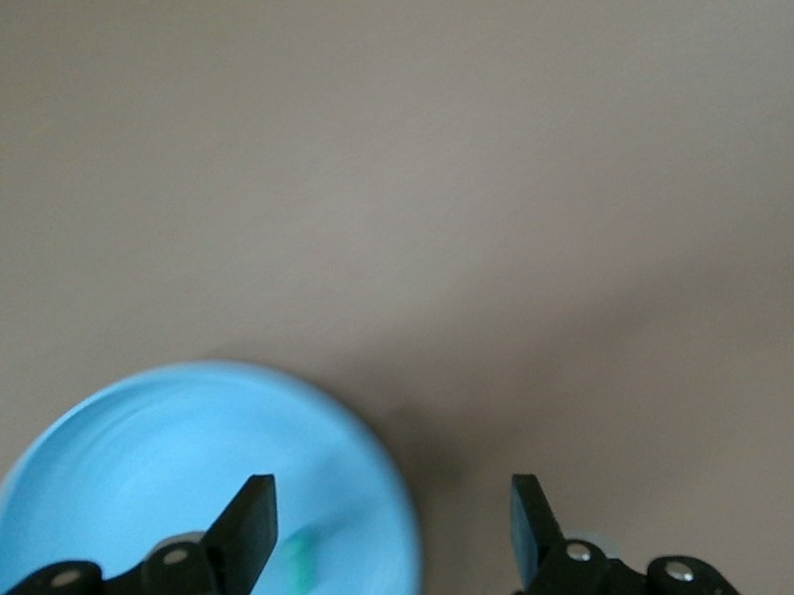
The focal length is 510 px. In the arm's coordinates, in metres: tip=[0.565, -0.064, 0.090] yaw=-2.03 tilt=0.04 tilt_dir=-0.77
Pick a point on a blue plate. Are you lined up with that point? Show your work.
Blue plate: pixel (148, 460)
Spot straight below the gripper: (403, 415)
Offset right in the image ≈ -0.124 m
Offset up in the image ≈ -0.017 m
Image right, in the arm's axes = (cos(yaw), sin(yaw)) = (cos(-2.03), sin(-2.03)) = (-0.443, -0.896)
Image up, in the arm's axes = (-sin(yaw), cos(yaw)) = (0.896, -0.443)
Move = offset right · image right + offset up · image up = -0.124 · (-0.443, -0.896) + (-0.017) · (0.896, -0.443) = (0.040, 0.119) m
Target = tip + move = (0.565, -0.064) + (0.040, 0.119) = (0.605, 0.055) m
Length of the move = √(0.040² + 0.119²) = 0.126 m
Lined up (within 0.02 m)? 0.126 ≥ 0.02, so no
